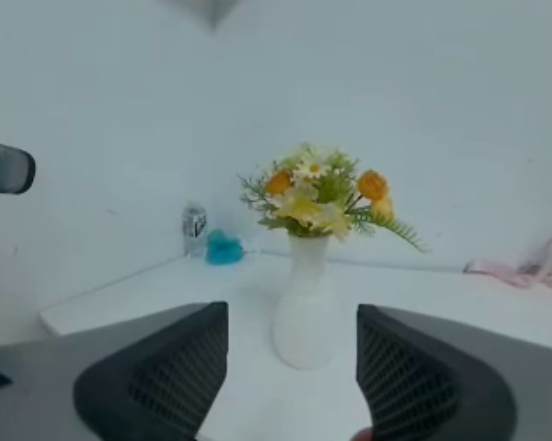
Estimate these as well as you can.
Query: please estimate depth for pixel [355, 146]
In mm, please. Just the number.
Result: 693
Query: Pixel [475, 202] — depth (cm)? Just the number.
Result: 59
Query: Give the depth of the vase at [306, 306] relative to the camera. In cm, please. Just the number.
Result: 35
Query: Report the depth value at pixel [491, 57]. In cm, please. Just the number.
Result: 48
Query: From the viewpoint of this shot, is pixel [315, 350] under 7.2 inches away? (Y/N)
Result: N
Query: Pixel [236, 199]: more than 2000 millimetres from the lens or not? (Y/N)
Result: N
